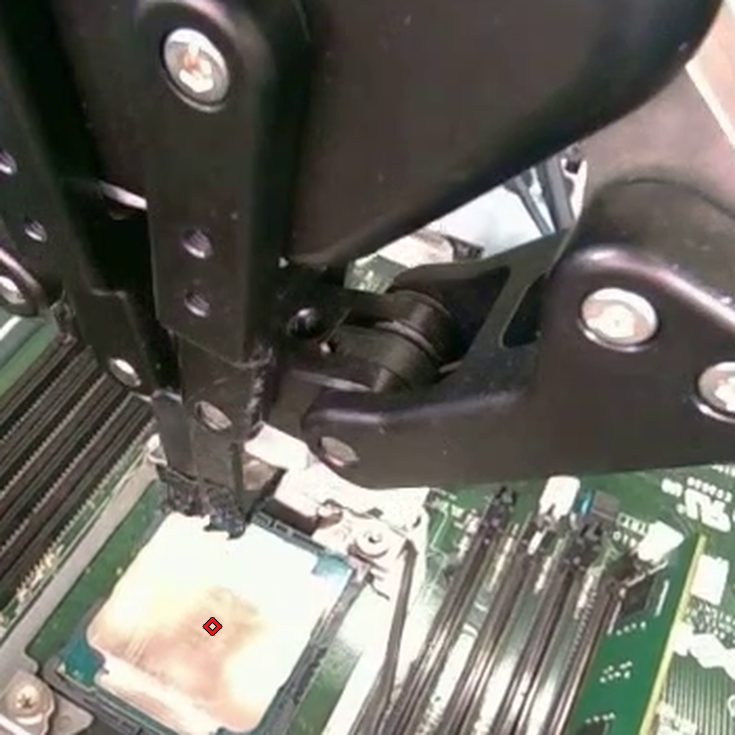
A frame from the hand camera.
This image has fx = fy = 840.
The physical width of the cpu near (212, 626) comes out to 43 mm.
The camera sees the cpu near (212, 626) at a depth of 180 mm.
